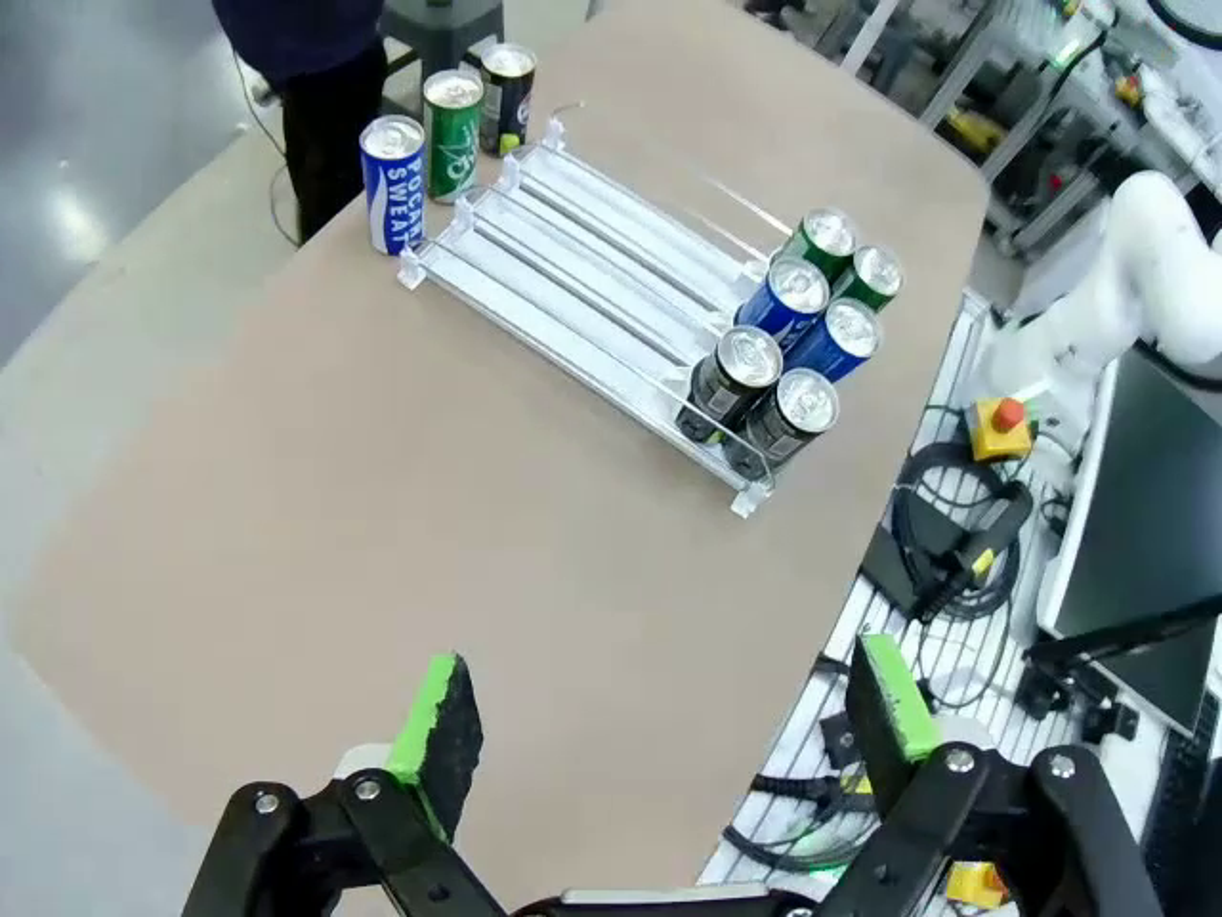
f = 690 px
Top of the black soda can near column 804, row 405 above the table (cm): 12.5
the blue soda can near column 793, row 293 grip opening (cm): 5.0
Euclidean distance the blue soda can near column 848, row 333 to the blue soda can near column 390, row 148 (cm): 39.1
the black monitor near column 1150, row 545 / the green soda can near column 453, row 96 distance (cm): 107.2
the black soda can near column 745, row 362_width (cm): 5.1
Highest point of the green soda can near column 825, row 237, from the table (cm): 14.4
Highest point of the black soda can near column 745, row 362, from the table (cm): 12.6
